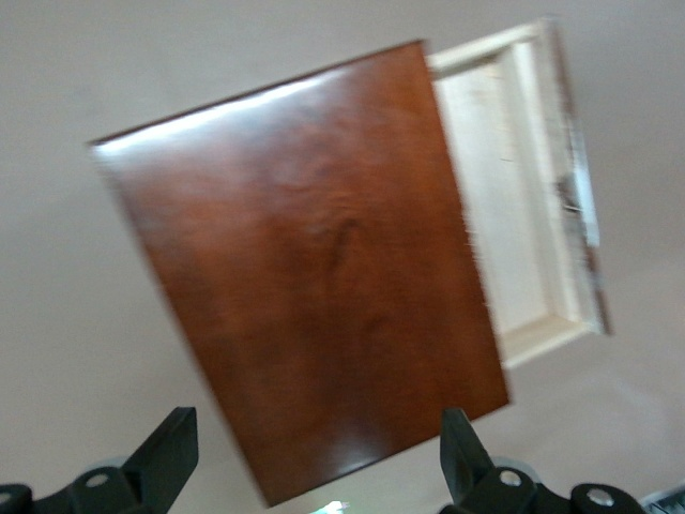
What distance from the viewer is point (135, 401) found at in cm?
54.9

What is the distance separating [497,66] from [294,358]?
0.345 meters

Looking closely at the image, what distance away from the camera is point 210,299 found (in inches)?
12.97

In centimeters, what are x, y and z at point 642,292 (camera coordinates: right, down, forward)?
(48.1, 5.1, 66.6)

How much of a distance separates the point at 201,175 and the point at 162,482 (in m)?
0.233

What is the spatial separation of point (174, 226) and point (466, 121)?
1.004 feet

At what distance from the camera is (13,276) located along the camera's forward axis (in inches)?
19.29

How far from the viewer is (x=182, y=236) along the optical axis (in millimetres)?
316

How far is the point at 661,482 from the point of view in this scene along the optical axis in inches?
30.30

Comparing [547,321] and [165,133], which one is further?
[547,321]

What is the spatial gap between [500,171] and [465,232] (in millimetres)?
139

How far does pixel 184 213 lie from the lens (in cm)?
31.2

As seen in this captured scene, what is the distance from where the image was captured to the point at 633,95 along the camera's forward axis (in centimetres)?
58.7

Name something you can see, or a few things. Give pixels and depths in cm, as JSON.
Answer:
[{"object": "open drawer", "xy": [514, 203], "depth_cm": 46.5}]

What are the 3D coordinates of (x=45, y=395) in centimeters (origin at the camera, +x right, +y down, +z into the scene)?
(-38.4, 17.1, 52.5)

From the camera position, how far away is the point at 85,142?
474 millimetres

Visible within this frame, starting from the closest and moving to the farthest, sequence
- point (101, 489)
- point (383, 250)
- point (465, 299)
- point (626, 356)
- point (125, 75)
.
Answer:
point (101, 489), point (383, 250), point (465, 299), point (125, 75), point (626, 356)

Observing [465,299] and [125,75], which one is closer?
[465,299]
